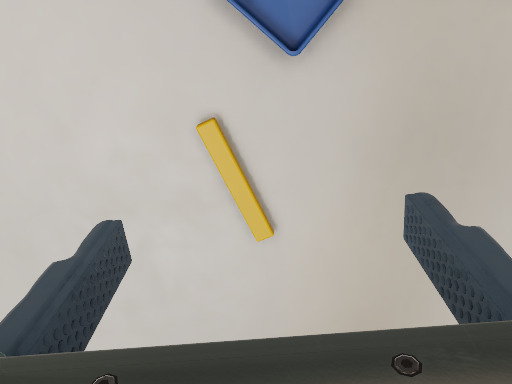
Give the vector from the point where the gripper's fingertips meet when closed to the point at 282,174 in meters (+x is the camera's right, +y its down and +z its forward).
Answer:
(0.017, -0.028, 0.135)

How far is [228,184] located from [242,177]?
12 millimetres

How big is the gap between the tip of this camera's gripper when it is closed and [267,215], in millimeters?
148

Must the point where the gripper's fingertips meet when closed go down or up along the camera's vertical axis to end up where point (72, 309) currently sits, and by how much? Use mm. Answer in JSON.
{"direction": "down", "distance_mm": 19}

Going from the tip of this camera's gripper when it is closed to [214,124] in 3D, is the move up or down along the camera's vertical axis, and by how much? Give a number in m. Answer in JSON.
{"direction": "up", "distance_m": 0.061}

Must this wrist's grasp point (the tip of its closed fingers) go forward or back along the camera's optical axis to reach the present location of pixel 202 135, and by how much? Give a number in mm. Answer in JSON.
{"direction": "forward", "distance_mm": 117}

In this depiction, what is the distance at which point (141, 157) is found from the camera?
296 mm

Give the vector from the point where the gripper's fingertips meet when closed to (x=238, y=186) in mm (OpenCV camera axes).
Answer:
(-16, -19, 131)

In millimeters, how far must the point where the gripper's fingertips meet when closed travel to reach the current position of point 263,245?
161

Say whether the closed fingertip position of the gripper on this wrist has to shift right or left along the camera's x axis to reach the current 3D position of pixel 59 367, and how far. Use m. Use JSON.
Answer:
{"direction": "left", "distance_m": 0.038}

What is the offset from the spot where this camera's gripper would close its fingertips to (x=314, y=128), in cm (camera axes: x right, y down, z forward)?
(3.8, -5.9, 12.1)

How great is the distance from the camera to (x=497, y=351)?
0.218 feet

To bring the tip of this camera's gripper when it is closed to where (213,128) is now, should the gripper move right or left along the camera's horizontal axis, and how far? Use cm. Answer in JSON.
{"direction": "left", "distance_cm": 3.2}

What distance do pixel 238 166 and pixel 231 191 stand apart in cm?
2.0

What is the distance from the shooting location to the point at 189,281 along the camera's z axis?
0.337 metres

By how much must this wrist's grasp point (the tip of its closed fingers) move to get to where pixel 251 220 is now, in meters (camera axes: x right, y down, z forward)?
(-0.006, 0.007, 0.141)

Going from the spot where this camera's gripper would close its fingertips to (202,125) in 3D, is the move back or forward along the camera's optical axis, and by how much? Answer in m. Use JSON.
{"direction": "forward", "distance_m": 0.115}

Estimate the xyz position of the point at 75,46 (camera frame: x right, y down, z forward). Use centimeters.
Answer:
(-11.9, -9.6, 26.8)

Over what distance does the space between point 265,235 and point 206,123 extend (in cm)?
9.5

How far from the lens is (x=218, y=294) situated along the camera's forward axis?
34.1 centimetres
